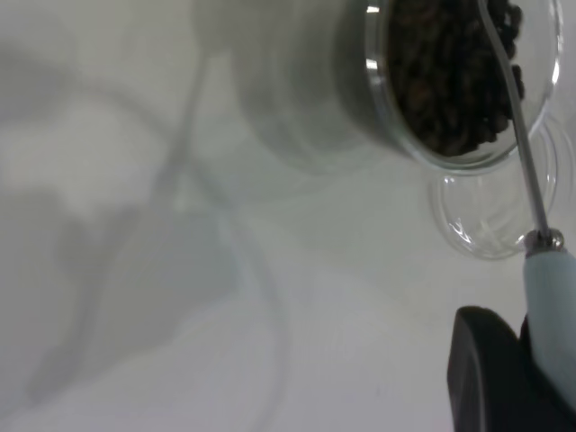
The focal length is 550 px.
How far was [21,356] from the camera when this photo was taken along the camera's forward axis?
0.693 feet

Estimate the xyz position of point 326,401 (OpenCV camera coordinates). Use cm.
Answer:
(1.6, 9.1, 28.1)

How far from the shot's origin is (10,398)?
0.21 meters

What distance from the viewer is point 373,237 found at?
0.934 ft

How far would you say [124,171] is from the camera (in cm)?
22.2

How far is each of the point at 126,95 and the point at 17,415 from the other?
0.13 m

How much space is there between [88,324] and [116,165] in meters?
0.07

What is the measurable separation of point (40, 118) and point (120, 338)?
92 millimetres

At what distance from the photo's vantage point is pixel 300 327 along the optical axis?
0.884ft

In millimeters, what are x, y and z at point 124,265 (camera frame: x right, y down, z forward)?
(-69, 18, 226)

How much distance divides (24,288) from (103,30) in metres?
0.10

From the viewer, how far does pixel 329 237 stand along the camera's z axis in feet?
0.89

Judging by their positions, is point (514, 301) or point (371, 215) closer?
point (371, 215)

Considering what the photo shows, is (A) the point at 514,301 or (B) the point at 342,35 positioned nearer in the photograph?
(B) the point at 342,35

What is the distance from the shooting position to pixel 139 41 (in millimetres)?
220

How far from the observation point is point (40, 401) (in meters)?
0.22
